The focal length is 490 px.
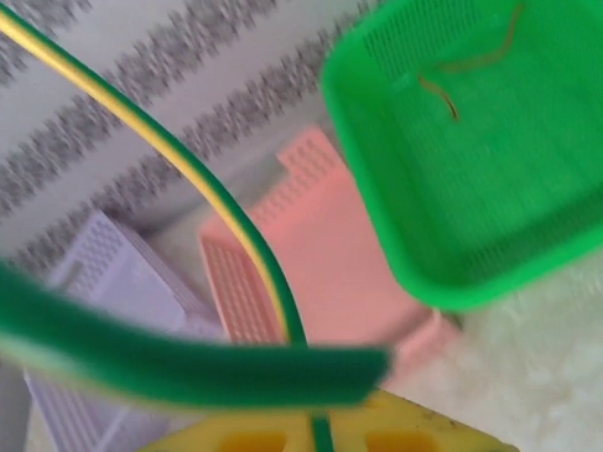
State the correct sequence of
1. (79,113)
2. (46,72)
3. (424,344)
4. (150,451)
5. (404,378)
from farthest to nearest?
(79,113) → (46,72) → (404,378) → (424,344) → (150,451)

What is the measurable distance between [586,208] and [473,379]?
18.7cm

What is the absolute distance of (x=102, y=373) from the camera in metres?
0.049

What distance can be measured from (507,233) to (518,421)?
17.2 cm

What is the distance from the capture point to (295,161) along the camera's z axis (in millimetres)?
598

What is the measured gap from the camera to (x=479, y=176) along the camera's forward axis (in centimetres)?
50.8

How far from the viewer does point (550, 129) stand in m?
0.479

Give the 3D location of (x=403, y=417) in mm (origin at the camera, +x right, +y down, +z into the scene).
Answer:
(15, 29, 73)

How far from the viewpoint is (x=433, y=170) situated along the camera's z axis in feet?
1.783

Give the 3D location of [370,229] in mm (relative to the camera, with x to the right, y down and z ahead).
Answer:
(82, 4, 568)

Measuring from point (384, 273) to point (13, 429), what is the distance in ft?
2.463

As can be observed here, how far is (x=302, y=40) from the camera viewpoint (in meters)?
0.610

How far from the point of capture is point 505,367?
0.427 metres

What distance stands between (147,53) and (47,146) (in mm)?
218

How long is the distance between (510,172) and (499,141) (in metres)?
0.041

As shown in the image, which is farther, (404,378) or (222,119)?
(222,119)

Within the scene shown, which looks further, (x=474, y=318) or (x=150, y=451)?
(x=474, y=318)

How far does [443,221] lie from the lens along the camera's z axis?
512 mm

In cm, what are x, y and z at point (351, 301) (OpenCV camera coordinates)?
(5.6, 8.5, 54.8)

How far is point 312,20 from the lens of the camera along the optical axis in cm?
58.9

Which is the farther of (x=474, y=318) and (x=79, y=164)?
(x=79, y=164)

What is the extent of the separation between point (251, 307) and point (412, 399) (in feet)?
0.726

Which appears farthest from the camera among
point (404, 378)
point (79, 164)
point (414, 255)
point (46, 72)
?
point (79, 164)
